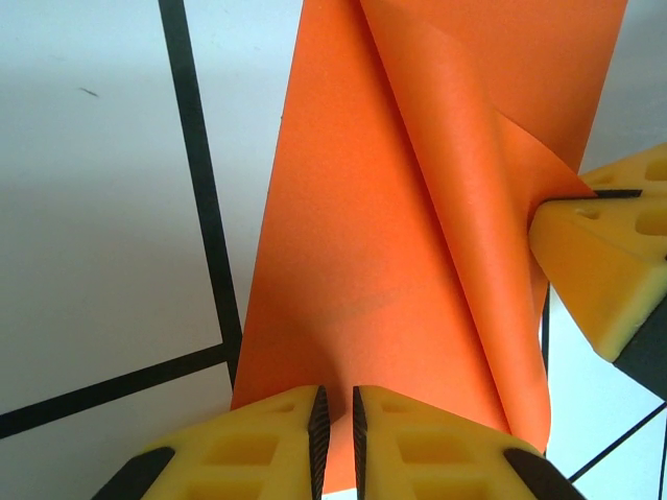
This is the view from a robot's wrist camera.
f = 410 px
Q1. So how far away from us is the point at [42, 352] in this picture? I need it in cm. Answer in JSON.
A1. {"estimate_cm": 6.5}

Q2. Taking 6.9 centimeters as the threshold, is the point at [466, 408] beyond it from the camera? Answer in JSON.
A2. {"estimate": true}

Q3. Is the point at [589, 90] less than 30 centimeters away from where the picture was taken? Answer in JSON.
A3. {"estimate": true}

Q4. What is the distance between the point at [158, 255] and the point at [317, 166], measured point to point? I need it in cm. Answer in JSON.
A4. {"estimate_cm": 3.5}

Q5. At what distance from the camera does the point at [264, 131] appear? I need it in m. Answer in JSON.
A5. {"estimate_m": 0.078}

